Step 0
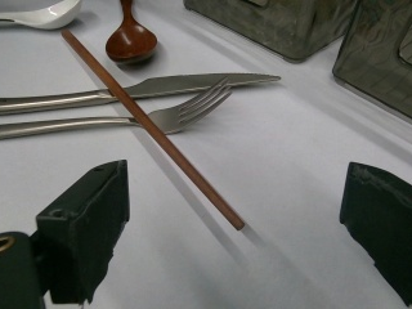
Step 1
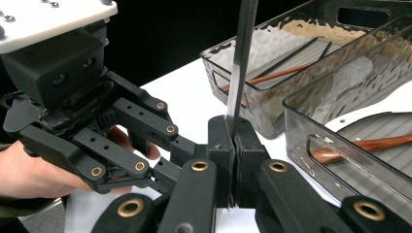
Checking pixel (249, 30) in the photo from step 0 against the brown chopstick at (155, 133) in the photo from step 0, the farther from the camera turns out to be pixel (249, 30) in the photo from step 0.
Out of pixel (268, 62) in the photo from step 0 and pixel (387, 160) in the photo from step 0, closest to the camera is pixel (387, 160) in the photo from step 0.
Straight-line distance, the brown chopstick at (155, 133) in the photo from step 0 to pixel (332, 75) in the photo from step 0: 5.3 in.
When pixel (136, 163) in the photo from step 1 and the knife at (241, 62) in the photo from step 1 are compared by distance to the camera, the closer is the knife at (241, 62) in the photo from step 1.
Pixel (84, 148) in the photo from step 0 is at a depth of 6.8 in.
